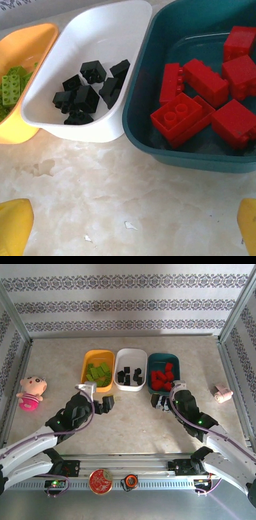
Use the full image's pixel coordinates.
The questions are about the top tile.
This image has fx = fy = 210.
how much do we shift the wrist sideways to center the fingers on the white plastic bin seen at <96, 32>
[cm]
7.1 to the left
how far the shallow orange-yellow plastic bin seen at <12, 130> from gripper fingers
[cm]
28.8
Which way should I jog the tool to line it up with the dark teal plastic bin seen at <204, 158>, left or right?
right
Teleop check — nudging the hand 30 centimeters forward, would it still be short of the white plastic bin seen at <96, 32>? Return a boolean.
True
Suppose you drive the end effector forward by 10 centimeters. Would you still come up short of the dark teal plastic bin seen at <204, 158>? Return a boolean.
False
